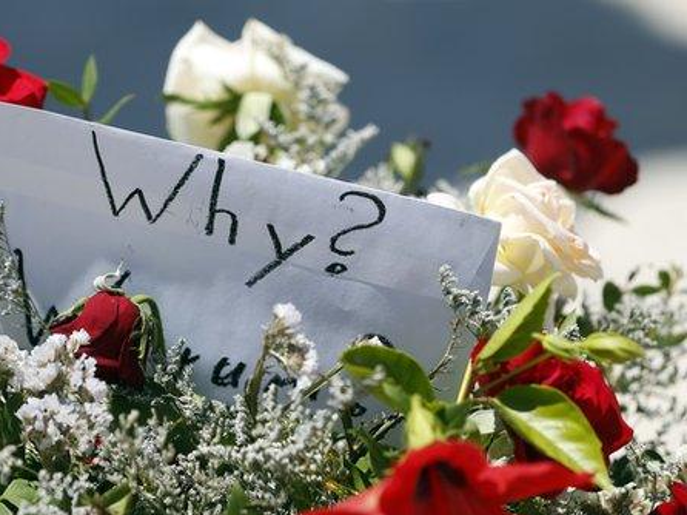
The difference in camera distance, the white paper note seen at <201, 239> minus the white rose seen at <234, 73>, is -25.9 cm.
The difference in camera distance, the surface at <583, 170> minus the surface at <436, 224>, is 31.2 cm.
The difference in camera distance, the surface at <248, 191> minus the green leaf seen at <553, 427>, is 11.4 cm.
